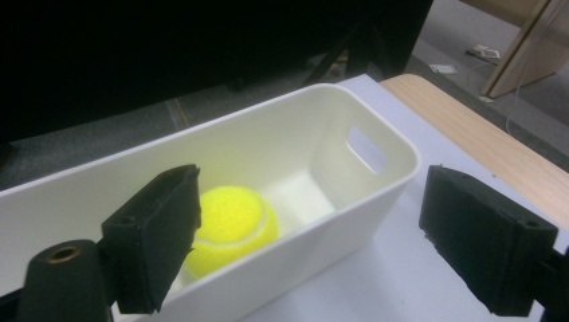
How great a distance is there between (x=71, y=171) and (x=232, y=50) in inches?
42.65

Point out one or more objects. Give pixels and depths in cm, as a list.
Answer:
- ball [231,227]: 17.6 cm
- bin [375,195]: 15.6 cm

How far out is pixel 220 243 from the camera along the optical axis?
171 millimetres

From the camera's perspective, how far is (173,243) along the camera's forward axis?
0.246 ft

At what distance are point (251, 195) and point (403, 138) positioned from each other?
4.11 inches

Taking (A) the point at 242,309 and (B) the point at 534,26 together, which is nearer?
(A) the point at 242,309

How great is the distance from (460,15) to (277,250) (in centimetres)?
254.1

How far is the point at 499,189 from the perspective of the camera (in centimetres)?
27.6

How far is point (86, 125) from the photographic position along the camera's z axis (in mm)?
1249

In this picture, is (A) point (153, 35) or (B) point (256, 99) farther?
(B) point (256, 99)

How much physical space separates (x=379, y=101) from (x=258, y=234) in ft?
0.832

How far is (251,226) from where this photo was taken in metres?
0.178

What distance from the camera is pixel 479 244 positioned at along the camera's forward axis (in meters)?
0.074

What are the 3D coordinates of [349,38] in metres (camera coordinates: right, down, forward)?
(0.288, -0.539, 1.280)

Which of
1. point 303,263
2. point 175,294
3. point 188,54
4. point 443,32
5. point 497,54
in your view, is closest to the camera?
point 175,294

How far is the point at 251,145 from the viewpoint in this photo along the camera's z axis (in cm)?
21.6

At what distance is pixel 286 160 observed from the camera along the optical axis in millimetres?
250

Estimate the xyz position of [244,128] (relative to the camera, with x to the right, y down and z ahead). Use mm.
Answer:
(-27, -23, 203)
